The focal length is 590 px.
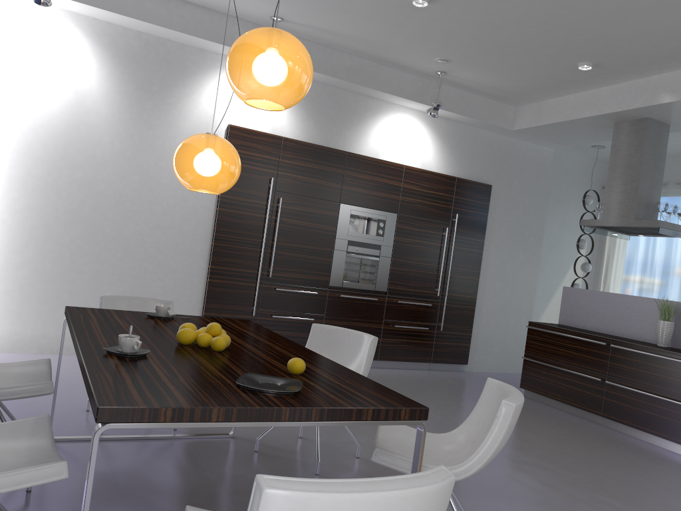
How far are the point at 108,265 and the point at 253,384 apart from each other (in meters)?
4.17

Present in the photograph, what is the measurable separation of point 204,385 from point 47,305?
4186 mm

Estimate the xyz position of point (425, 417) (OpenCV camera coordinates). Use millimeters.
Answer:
(309, 585, 2130)

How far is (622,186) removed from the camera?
6.45m

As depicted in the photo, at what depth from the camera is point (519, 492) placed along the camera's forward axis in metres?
3.61

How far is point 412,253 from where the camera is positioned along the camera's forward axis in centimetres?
729

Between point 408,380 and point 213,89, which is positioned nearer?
point 213,89

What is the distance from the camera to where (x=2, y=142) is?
5278 millimetres

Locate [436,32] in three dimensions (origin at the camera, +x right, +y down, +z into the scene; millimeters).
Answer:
(904, -2099, 5548)

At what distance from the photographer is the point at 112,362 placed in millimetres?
2169

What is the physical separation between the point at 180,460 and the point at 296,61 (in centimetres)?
234

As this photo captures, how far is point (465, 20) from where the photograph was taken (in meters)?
5.21

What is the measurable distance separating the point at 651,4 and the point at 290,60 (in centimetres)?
355

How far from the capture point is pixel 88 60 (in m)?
5.56

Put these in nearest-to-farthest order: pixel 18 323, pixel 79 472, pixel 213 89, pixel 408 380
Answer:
pixel 79 472 → pixel 18 323 → pixel 213 89 → pixel 408 380

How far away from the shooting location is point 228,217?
620 cm

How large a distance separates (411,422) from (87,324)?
5.65 ft

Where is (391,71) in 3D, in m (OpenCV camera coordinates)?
(0.58, -2.10, 6.72)

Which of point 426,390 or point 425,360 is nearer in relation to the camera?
point 426,390

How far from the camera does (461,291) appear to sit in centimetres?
767

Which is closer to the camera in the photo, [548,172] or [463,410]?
[463,410]

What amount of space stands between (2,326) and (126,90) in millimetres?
2485

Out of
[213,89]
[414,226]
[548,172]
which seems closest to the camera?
[213,89]
